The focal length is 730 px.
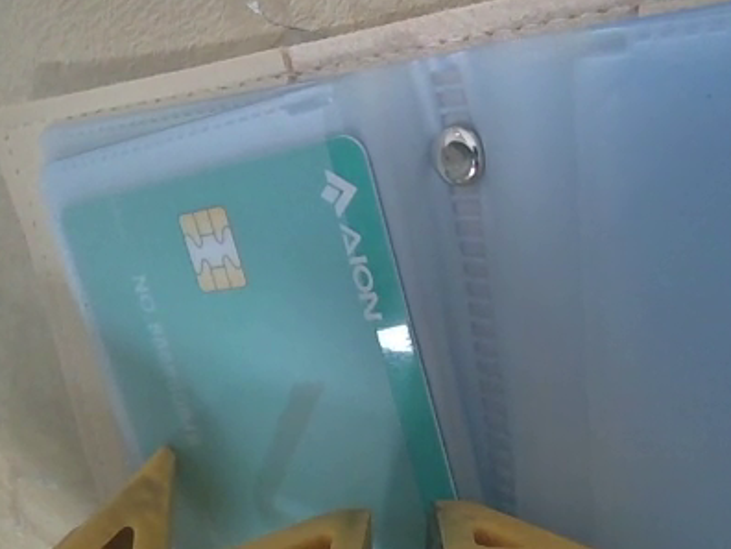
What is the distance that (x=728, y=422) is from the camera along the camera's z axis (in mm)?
75

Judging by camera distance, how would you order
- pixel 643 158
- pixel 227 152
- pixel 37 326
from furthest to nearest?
pixel 37 326 > pixel 227 152 > pixel 643 158

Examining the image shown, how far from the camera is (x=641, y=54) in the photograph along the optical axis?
0.229 feet

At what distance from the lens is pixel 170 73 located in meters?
0.108

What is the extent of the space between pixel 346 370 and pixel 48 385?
3.33 inches

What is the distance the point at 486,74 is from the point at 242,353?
51 millimetres

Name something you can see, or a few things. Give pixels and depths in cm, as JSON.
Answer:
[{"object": "rivet", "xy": [460, 156], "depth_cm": 8.4}, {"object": "teal card", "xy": [277, 335], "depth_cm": 9.9}]

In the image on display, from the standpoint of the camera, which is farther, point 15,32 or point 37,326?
point 37,326

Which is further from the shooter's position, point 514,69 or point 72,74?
point 72,74

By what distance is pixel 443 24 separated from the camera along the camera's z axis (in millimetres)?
82

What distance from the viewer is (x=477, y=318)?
0.089m

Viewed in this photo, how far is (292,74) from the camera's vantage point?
96 mm

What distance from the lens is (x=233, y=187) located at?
96 mm

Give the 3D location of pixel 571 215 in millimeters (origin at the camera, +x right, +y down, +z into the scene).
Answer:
(23, -6, 78)

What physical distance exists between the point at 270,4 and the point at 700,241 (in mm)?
60

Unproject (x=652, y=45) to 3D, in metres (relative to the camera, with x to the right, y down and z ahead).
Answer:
(0.028, -0.022, 0.069)

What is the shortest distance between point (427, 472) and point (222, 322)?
35mm

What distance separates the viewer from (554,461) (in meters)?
0.089
